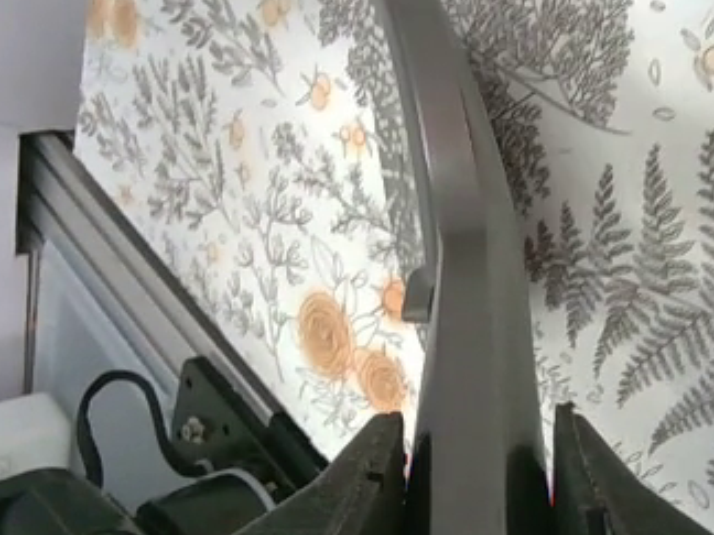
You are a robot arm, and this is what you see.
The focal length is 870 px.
proximity winner the handle at (457, 289) vs the point at (554, 93): handle at (457, 289)
range to the point at (258, 188) (millimeters): 418
depth to the point at (20, 124) (millimeters): 612
depth reading for the point at (591, 342) (millimeters): 276
deeper of the point at (232, 130) and the point at (360, 271): point at (232, 130)
estimated depth of the point at (642, 412) (millimeters): 264
